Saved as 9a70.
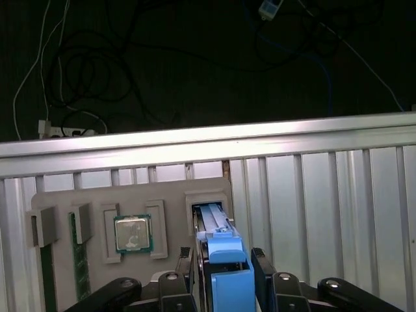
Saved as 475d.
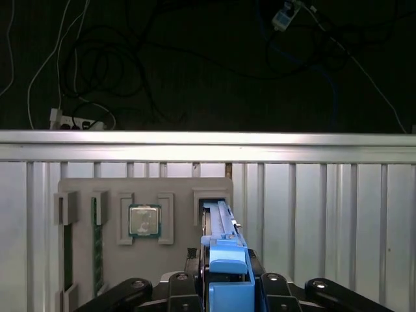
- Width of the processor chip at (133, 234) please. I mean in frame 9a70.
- 35 millimetres.
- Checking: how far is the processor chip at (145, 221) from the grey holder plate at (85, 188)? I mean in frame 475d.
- 81 millimetres.
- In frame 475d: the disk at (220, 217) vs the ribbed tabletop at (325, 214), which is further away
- The ribbed tabletop.
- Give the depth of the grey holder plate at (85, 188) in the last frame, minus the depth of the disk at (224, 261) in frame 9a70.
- 174 millimetres.
